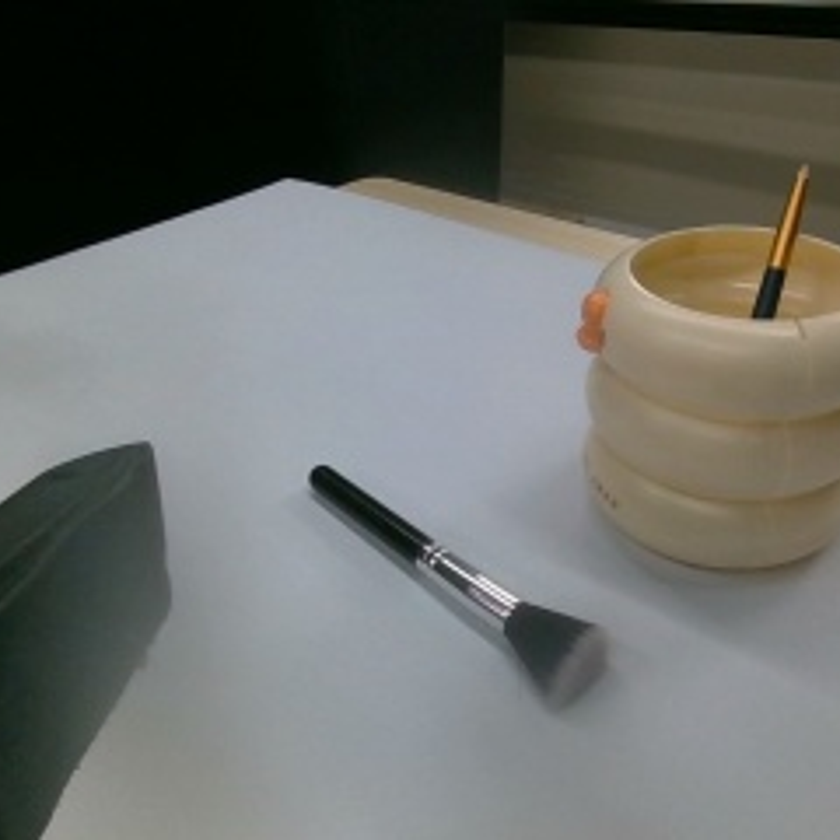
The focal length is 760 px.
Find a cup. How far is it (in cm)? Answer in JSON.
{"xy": [733, 397], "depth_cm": 22.9}
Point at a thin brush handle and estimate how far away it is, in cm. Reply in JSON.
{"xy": [404, 537], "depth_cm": 28.5}
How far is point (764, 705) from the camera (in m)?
0.229
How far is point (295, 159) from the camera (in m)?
1.145
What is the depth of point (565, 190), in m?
1.797
